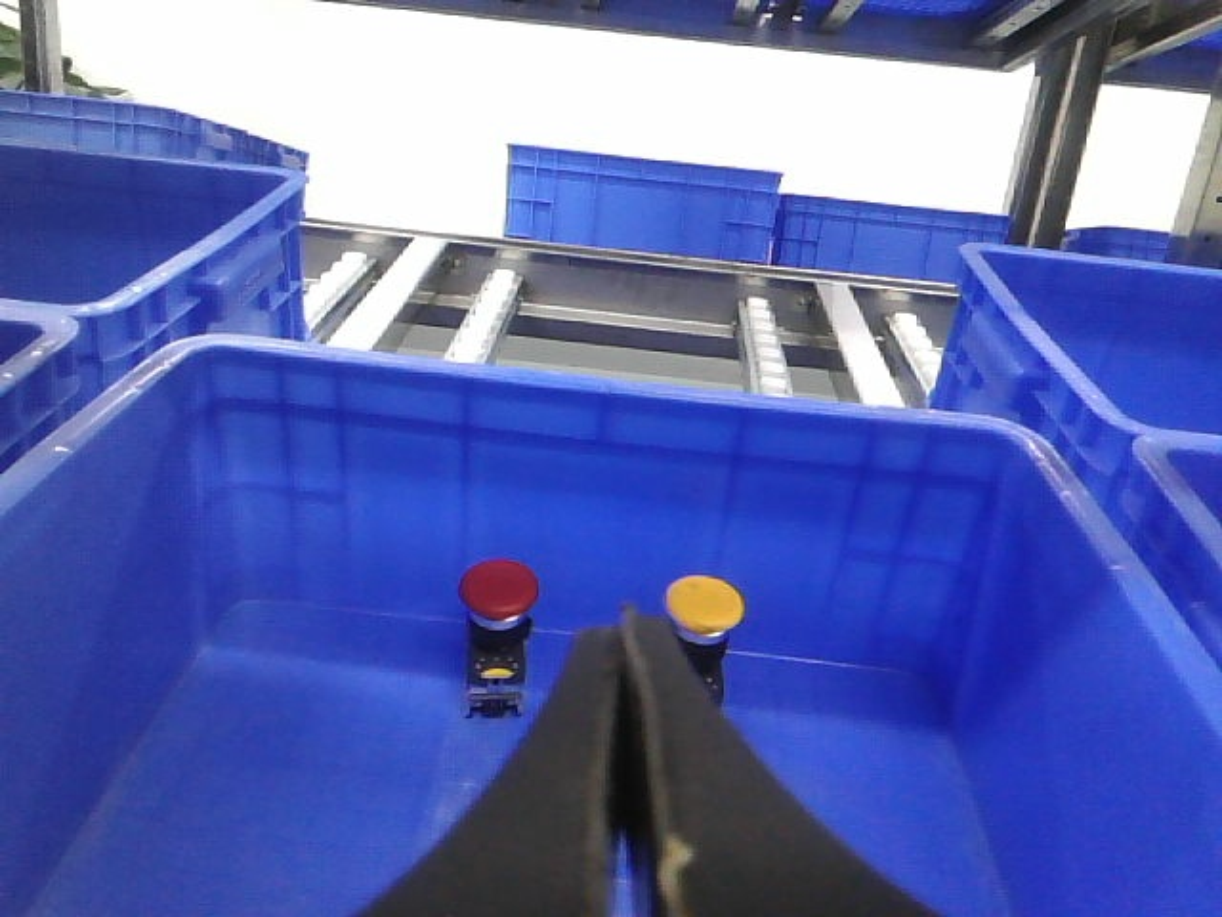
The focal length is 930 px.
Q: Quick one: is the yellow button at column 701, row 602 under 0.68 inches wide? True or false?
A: false
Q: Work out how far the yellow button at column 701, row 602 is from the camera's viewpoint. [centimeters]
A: 43.7
